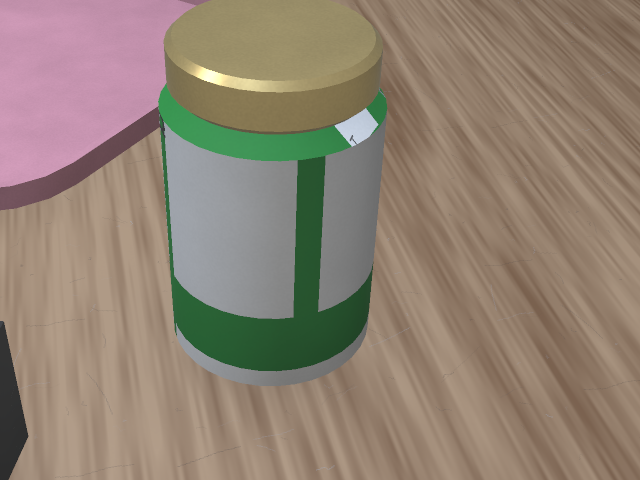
How far away from the viewer does the spot at pixel (x=282, y=15) sit?

Roughly 26.3 centimeters from the viewpoint.

Which of the two, the spot at pixel (x=351, y=3) or the spot at pixel (x=491, y=472), is further from the camera?

Probably the spot at pixel (x=351, y=3).

Next: the jar located at (x=272, y=184) or the spot at pixel (x=396, y=59), which is closer to the camera?

Closer: the jar located at (x=272, y=184)

How far off is the spot at pixel (x=158, y=44) from whoever took this picture?

It's roughly 47.6 centimeters from the lens.

Give me the depth of the spot at pixel (x=342, y=197).

Somewhere near 25.6 centimeters.

If I'm looking through this camera, how far away is the spot at pixel (x=24, y=222)?

Roughly 36.0 centimeters.

